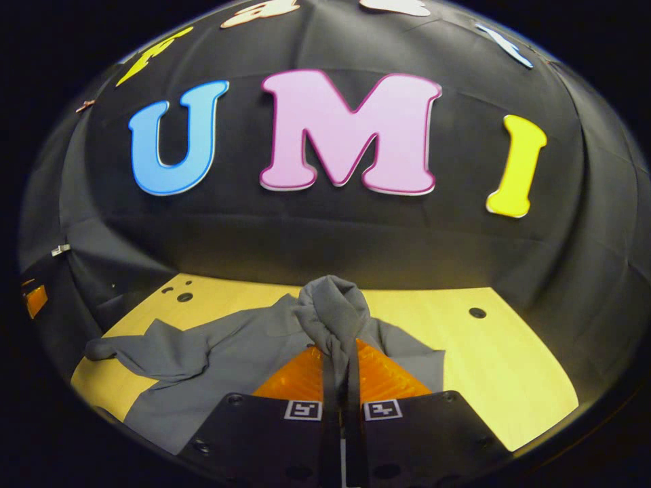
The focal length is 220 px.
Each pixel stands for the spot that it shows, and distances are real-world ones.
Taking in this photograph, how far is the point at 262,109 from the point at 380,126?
0.764 feet

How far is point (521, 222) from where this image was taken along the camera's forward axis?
1.378 feet

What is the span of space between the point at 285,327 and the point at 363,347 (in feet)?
1.191

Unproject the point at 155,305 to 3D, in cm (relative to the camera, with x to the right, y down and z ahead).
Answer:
(-49.2, 19.3, 45.7)

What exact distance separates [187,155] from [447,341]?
0.742 meters

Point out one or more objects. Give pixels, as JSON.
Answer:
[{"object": "pale yellow wooden table", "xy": [510, 379]}]

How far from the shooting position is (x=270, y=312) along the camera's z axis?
0.478m

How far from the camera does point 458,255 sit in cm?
49.9

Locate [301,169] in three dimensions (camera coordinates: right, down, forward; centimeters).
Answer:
(-4.8, -16.6, 40.1)

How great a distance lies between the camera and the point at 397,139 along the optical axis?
35.9 centimetres

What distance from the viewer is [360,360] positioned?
10.4cm

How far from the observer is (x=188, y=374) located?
263 mm

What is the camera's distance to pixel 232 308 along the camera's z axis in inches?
19.62

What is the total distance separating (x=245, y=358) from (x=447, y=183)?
577mm

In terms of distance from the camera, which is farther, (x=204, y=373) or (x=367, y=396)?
(x=204, y=373)

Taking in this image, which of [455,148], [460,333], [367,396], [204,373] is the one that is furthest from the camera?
[460,333]

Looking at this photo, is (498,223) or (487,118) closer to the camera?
(487,118)

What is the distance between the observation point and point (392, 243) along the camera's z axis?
1.615 ft
